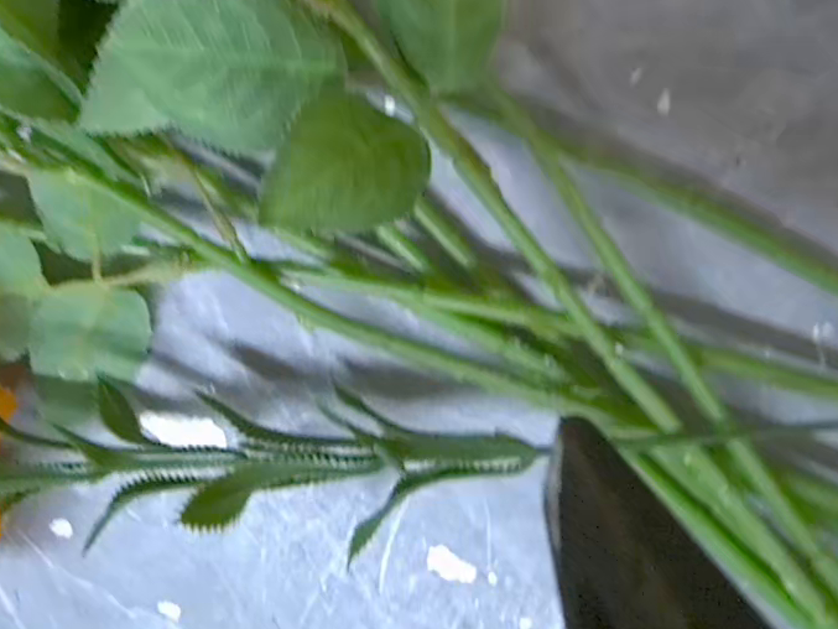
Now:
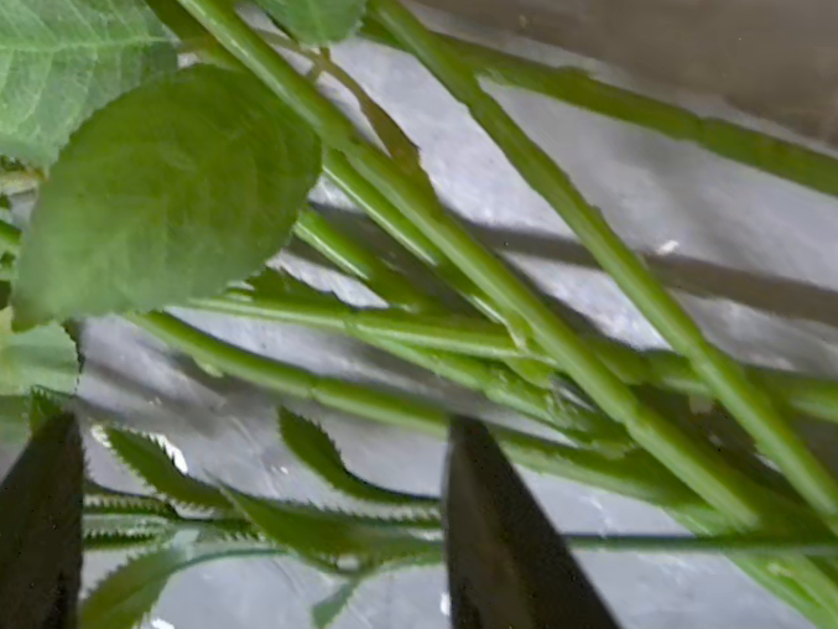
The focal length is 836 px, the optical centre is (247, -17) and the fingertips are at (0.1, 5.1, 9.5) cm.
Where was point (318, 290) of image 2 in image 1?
[394, 269]
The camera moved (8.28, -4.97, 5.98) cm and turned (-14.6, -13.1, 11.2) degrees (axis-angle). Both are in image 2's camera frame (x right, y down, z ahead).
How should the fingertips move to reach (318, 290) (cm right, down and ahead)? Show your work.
Match in image 1: (394, 269)
Lens distortion: small
Corrected for the turn = (394, 269) rotated by (14.6, 13.1, -11.2) degrees = (625, 5)
Shift in x = 625 − 318 = 307 px
Pixels from centre = 625 − 247 = 378 px
Depth = (focal length × move right − pixels from centre × move ahead) ÷ shift = (836 × 8.28 − 378 × 5.98) ÷ 307 = (6922.08 − 2260.44) ÷ 307 = 4661.64 ÷ 307 = 15.2 cm
Right of the camera ≈ 1.3 cm
Down from the camera ≈ 5.2 cm
From the fingertips = (right, down, depth) − fingertips = (1.3, 5.2, 15.2) − (0.1, 5.1, 9.5) = (1.2, 0.1, 5.7) cm
Between the fingers? no
